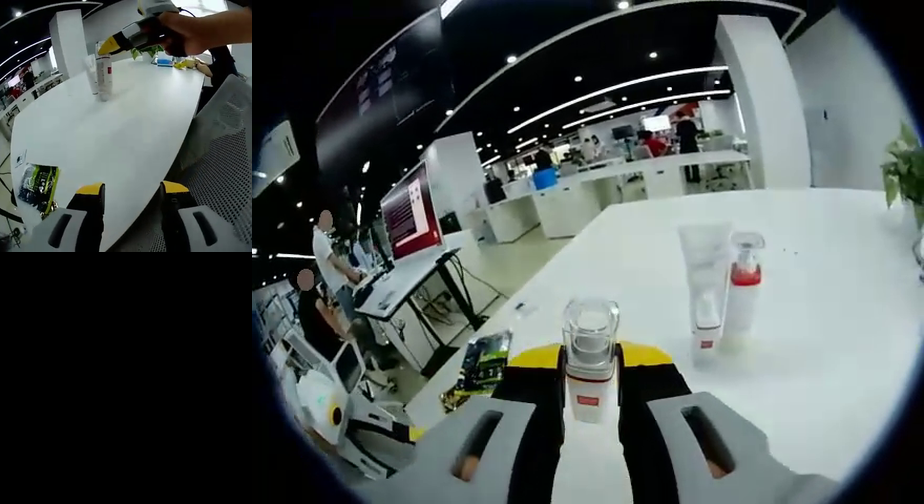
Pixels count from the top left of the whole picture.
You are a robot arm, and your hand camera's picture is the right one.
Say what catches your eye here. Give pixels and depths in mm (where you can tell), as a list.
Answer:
- plant (907, 166)
- clear bottle (590, 328)
- pump bottle (742, 286): 197 mm
- white table (841, 357)
- white tube (704, 286): 218 mm

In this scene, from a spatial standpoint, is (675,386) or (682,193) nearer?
(675,386)

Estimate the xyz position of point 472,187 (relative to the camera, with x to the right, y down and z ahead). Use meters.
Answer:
(-2.438, -1.261, 4.062)

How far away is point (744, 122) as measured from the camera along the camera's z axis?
1932mm

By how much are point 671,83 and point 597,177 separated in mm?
4243

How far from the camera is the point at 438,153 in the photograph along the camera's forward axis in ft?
11.026

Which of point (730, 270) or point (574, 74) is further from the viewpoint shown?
point (574, 74)

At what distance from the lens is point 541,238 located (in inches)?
133.61

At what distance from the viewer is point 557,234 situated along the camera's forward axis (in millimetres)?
3136

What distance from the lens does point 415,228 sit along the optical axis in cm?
47.1

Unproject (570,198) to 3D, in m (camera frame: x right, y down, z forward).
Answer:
(-0.247, -0.627, 2.798)

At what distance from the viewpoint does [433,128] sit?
120.27 inches

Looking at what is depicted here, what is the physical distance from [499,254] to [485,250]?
27.26 inches

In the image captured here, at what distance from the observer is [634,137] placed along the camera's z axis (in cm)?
490.7

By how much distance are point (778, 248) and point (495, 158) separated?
5.977 meters

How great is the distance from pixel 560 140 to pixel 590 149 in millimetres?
903

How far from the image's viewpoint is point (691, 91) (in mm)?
4261

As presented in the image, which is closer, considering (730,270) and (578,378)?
(578,378)
